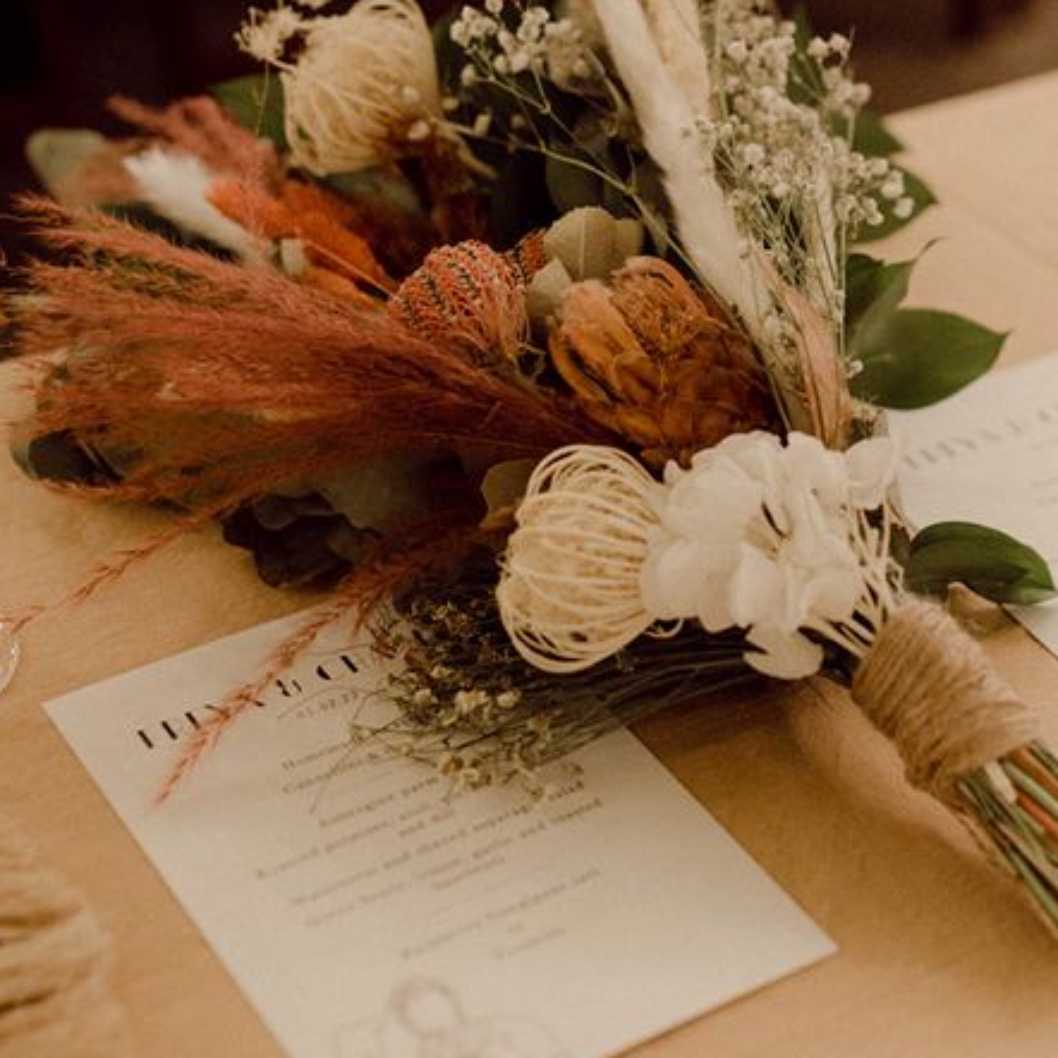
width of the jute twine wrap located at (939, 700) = 3.3 cm
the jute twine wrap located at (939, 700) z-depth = 94.0 cm
